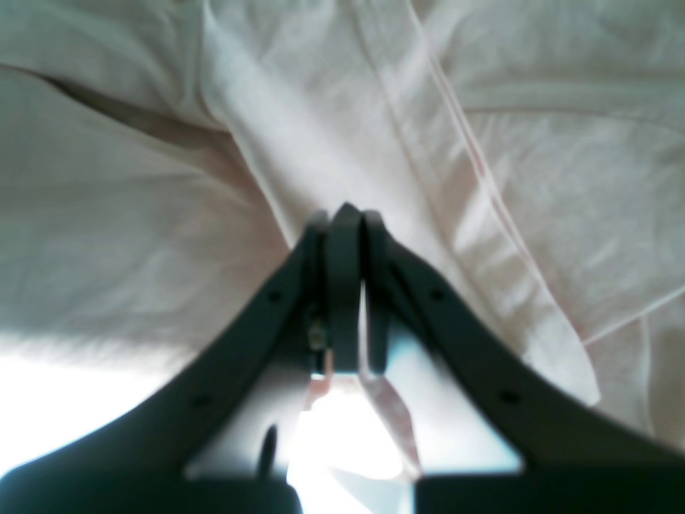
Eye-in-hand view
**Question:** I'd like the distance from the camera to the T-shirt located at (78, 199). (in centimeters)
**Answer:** 17.5 cm

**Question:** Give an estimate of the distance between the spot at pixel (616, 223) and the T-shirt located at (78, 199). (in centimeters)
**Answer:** 21.9 cm

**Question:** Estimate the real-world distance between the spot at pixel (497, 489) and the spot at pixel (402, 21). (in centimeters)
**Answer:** 15.8 cm

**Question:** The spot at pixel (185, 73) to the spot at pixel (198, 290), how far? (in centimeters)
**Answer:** 8.9 cm

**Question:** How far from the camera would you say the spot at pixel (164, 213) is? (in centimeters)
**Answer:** 17.0 cm

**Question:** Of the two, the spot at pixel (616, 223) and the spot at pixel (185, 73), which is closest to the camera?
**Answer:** The spot at pixel (616, 223)

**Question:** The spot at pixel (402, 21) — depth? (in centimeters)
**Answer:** 14.9 cm

